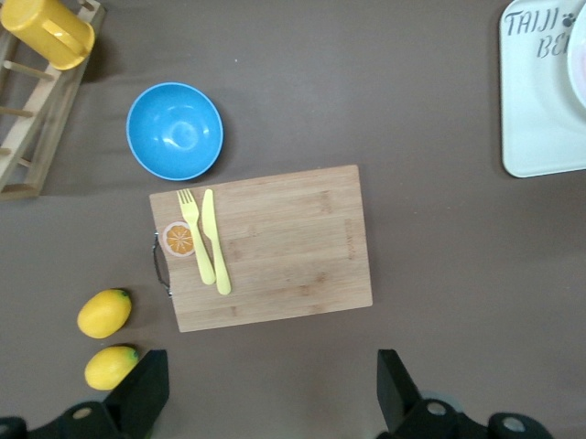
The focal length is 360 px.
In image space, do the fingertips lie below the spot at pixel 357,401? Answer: no
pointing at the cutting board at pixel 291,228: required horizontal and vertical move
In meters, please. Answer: 0.003 m to the right, 0.019 m up
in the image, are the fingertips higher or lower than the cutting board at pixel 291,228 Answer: lower
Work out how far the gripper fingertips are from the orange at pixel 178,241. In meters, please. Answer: approximately 0.439 m
